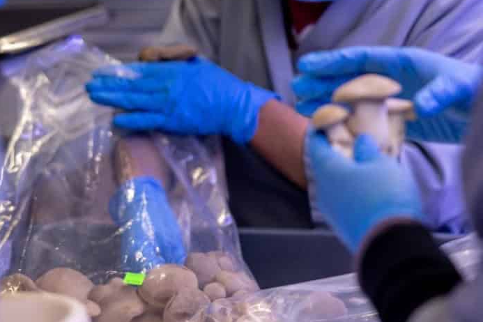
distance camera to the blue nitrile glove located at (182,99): 227 centimeters
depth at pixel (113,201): 219 centimeters
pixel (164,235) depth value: 212 centimeters
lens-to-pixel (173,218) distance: 216 centimeters
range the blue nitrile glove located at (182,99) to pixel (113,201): 17 centimeters
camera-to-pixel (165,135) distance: 231 centimeters
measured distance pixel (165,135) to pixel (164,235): 21 centimeters
